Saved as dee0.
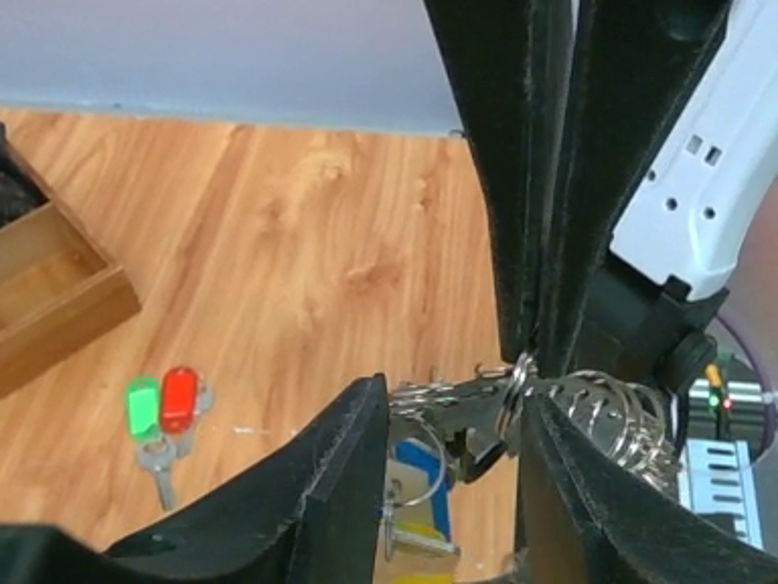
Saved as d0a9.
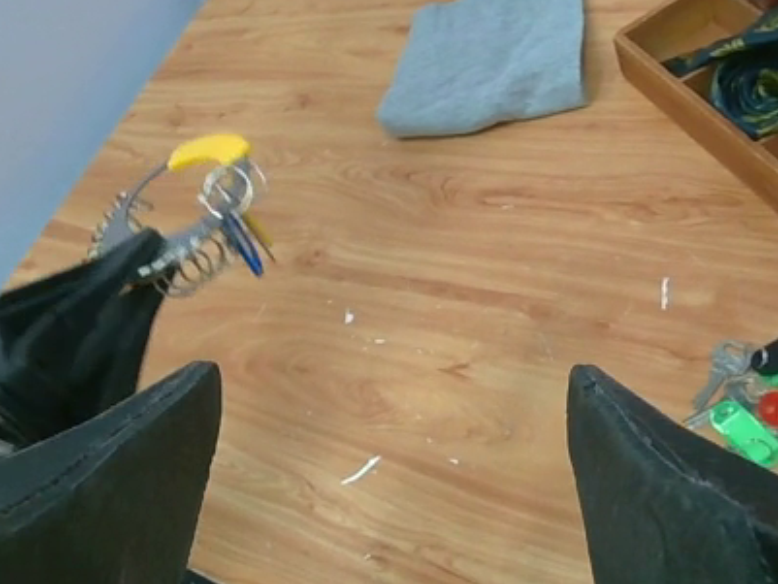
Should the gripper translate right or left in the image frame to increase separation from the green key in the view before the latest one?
Right.
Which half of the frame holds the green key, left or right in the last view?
Right.
